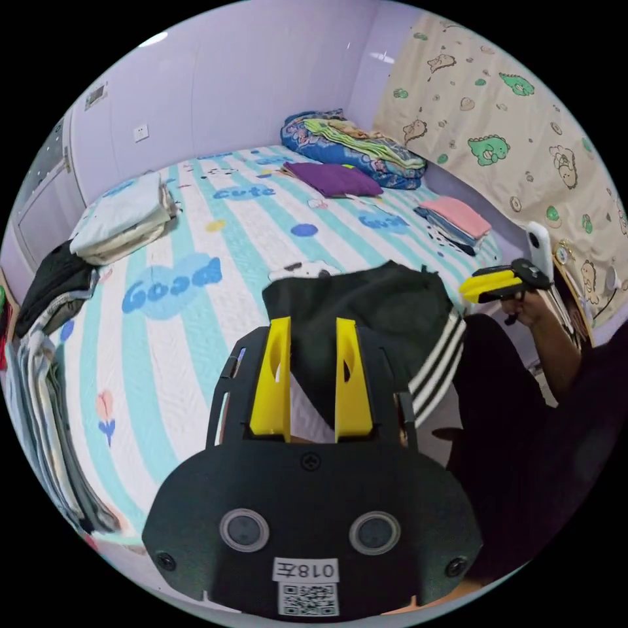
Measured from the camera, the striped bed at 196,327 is 16.2 inches away.
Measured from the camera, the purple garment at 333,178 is 36.7 inches away.
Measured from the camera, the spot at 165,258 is 20.1 inches away.
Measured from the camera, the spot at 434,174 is 49.4 inches away.
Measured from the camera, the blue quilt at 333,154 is 46.6 inches away.
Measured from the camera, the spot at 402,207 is 43.1 inches away.
